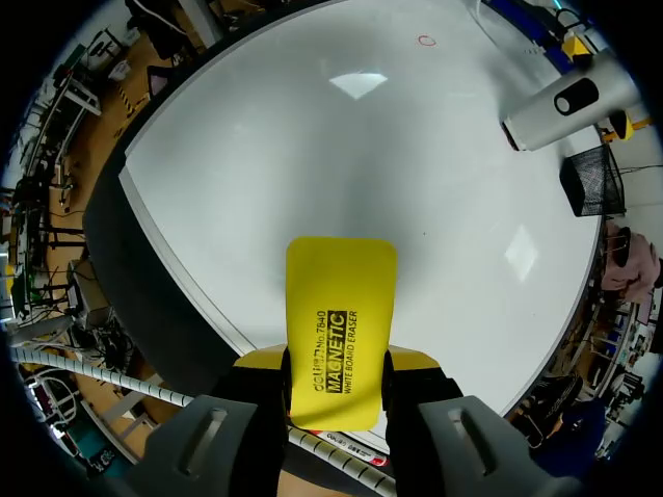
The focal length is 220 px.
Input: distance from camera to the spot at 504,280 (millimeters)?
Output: around 160 mm
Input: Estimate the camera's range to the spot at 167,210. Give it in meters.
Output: around 0.159 m
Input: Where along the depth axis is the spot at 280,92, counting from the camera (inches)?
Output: around 6.3 in
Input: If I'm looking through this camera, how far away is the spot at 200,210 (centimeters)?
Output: around 15.9 cm
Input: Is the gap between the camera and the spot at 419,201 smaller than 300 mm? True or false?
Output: true
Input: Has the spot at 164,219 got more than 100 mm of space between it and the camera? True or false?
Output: true
